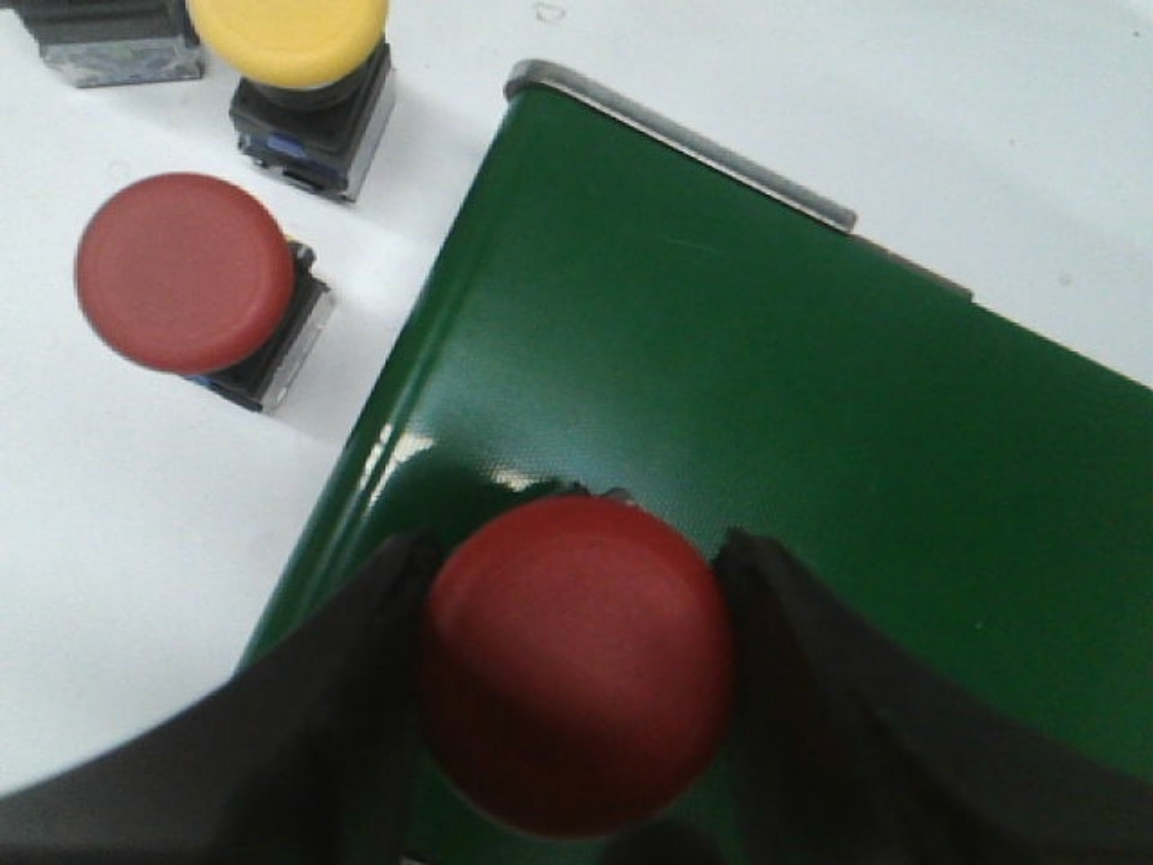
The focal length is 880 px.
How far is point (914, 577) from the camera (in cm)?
19.1
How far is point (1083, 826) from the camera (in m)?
0.060
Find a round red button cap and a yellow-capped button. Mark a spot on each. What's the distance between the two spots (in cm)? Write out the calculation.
Round red button cap: at (182, 260), depth ≈ 16.7 cm
Yellow-capped button: at (285, 44), depth ≈ 17.3 cm
Difference across the image ≈ 4.6 cm
Depth difference = 17.3 - 16.7 = 0.6 cm
Total distance = √(difference across the image² + depth difference²) = √(4.6² + 0.6²) = 4.6 cm
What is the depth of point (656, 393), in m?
0.185
